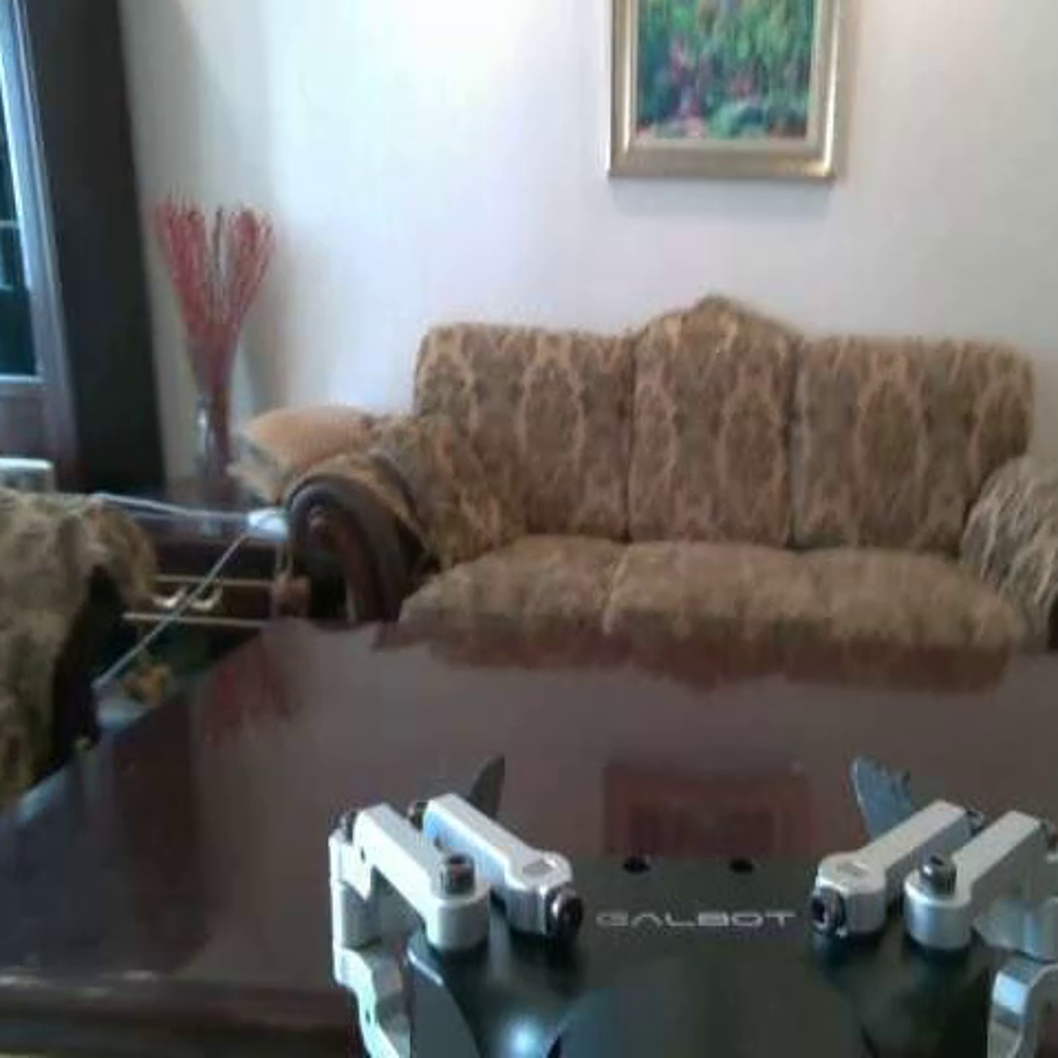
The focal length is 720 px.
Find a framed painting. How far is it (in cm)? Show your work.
Location: (724, 82)
Edges: (614, 86), (837, 90)
Size in pixels = √((837 - 614)² + (90 - 86)²) = 223 px
Physical size ≈ 79.1 cm
Distance = focal length · physical size / size in pixels = 720 · 79.1 / 223 = 255.4 cm
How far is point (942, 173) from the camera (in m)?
2.554
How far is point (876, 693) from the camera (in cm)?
129.2
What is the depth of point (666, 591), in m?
1.890
